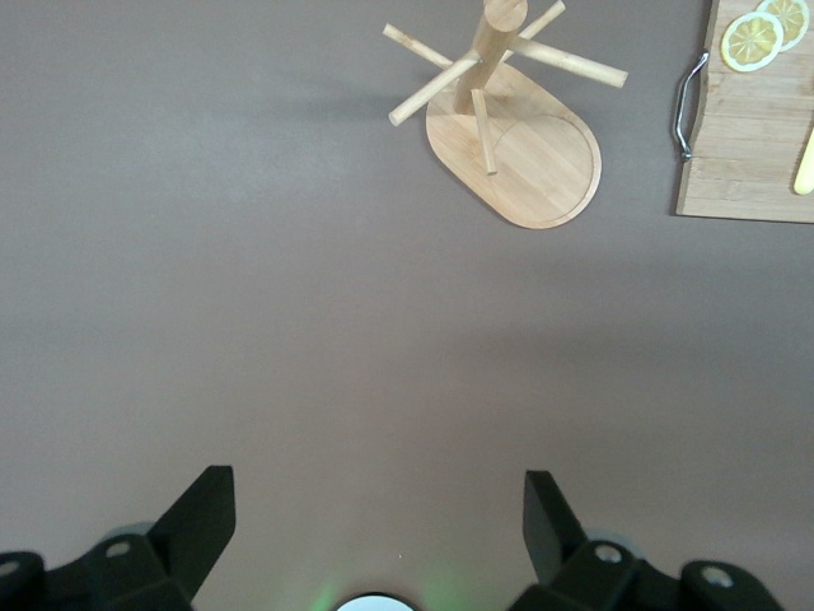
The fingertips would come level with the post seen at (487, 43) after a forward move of 6.4 in.
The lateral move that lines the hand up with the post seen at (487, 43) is 2.3 in right.
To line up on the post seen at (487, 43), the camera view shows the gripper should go up.
